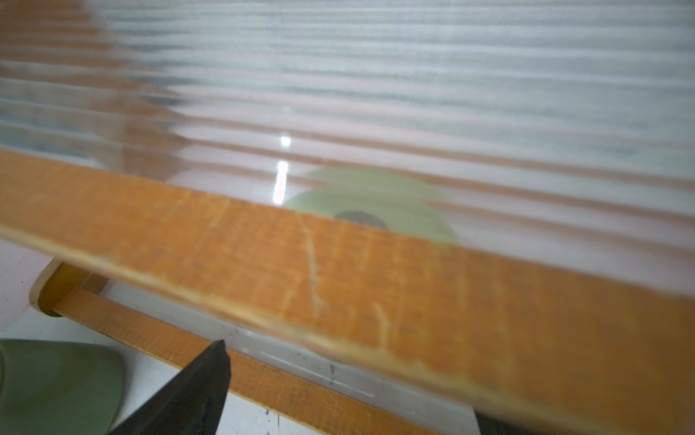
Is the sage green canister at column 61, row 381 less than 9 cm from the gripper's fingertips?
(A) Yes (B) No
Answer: B
